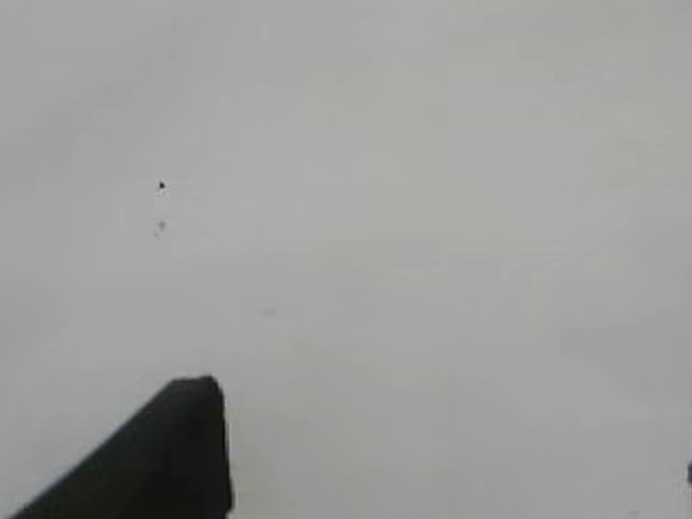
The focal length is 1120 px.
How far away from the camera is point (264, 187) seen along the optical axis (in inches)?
17.27

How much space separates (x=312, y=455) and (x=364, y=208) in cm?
10.0

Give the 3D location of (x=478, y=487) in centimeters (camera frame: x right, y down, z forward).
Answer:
(4.3, 7.3, 36.2)

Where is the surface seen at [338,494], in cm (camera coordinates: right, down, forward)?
(-0.2, 7.6, 36.7)

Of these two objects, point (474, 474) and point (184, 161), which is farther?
point (184, 161)

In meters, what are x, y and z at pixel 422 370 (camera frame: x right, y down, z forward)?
(0.027, 0.038, 0.387)

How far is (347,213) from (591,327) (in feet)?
0.338

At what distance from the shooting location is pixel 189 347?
0.404 meters

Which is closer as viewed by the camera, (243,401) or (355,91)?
(243,401)

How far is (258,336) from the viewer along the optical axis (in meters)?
0.403

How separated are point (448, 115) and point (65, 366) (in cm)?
17.3

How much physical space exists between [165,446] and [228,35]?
1.308 ft

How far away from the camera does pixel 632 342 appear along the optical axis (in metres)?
0.382

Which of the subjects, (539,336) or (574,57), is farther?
(574,57)

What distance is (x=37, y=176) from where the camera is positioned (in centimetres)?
45.5

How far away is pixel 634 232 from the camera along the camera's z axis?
0.406 m

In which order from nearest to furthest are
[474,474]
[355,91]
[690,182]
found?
[474,474] → [690,182] → [355,91]

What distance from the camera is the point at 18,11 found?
1.668ft

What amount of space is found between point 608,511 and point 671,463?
0.026 meters

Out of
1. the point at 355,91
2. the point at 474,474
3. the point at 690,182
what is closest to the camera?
the point at 474,474

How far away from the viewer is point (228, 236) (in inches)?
16.85

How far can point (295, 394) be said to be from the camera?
0.389m

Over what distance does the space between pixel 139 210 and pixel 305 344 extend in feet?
0.299
